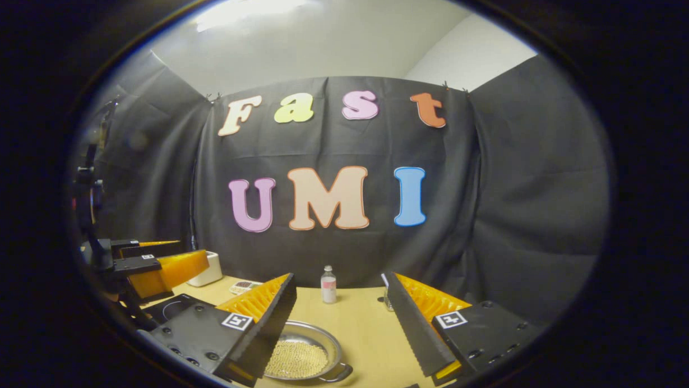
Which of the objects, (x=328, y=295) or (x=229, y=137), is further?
(x=229, y=137)

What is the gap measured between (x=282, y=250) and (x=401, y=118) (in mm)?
947

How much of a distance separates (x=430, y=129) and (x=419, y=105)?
6.80 inches

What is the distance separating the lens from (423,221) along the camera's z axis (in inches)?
30.71

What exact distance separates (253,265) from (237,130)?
0.879 metres

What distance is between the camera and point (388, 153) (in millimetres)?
805

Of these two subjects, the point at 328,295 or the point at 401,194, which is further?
the point at 401,194

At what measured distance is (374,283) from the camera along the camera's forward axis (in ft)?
2.552

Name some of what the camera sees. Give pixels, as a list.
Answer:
- dark induction cooktop (170, 308)

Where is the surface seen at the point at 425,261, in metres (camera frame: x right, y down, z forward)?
(0.394, 0.364, 0.763)

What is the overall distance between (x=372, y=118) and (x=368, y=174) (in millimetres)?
329

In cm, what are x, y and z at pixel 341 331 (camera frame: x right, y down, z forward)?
(-0.8, 48.9, 41.6)

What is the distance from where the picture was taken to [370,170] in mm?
805

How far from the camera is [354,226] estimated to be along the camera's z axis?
792mm

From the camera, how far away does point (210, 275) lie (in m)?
0.607

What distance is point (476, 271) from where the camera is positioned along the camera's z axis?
2.201 feet

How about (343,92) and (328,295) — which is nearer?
(328,295)

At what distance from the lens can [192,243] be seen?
743 millimetres
